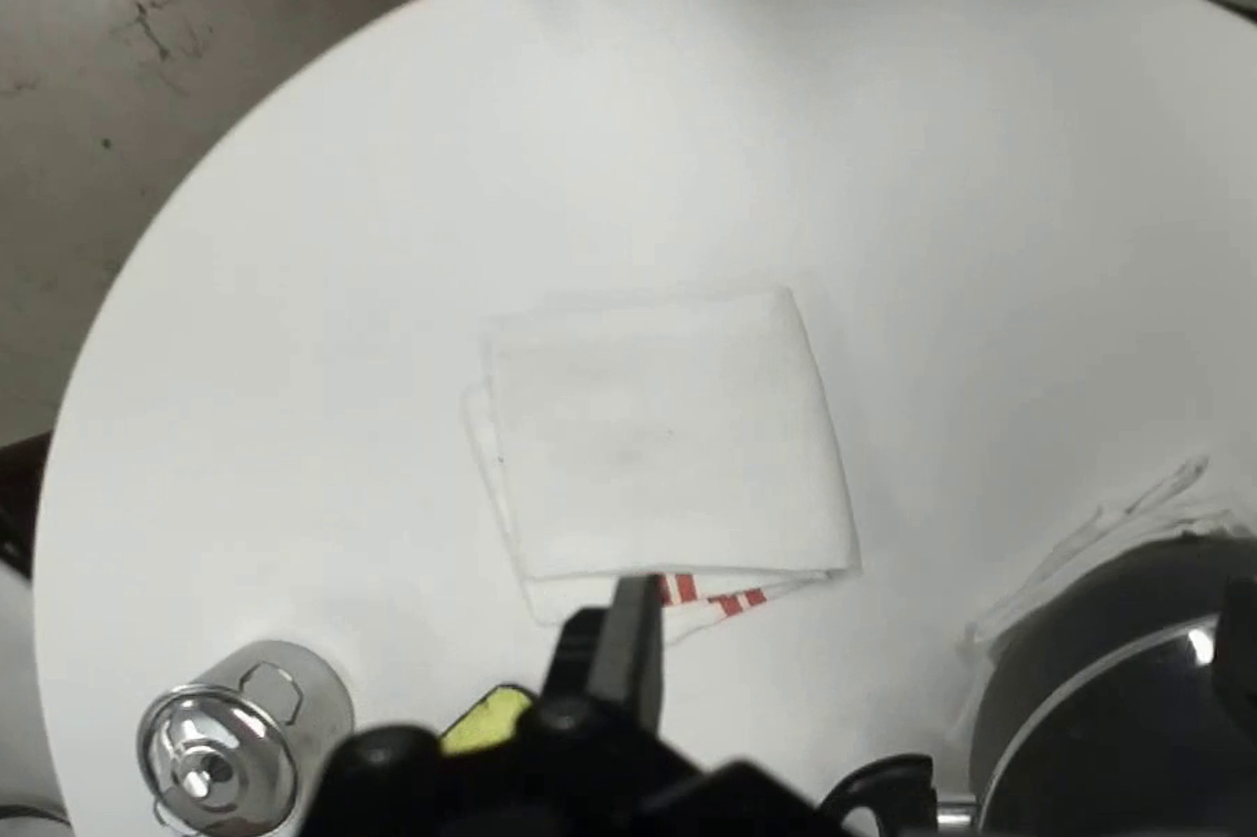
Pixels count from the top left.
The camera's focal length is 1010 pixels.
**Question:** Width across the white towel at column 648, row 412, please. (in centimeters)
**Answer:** 18.6

